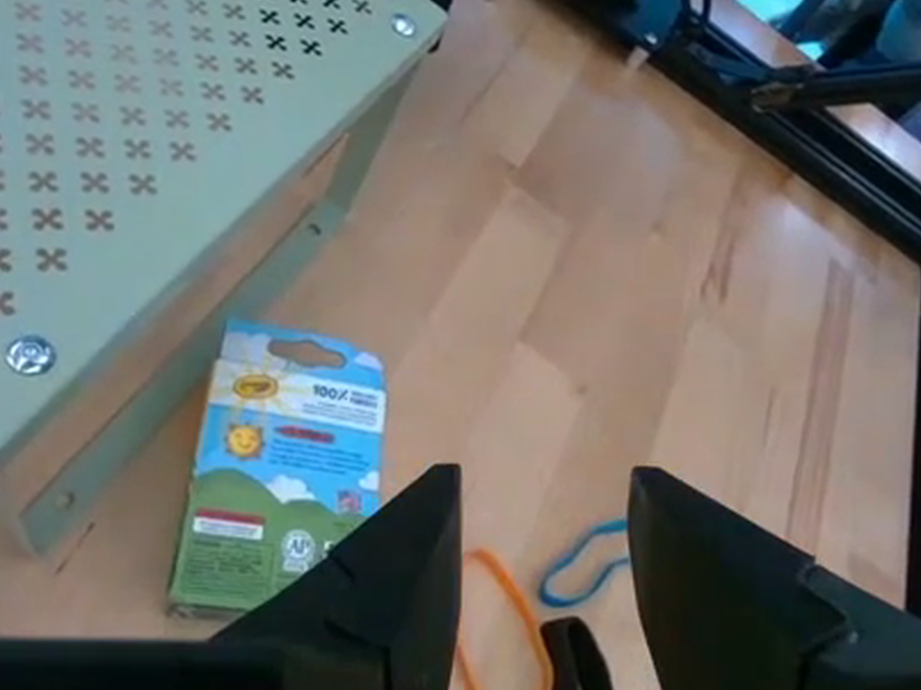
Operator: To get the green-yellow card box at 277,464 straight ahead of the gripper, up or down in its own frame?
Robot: down
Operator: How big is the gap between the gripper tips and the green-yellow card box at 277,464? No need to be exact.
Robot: 0.20 m
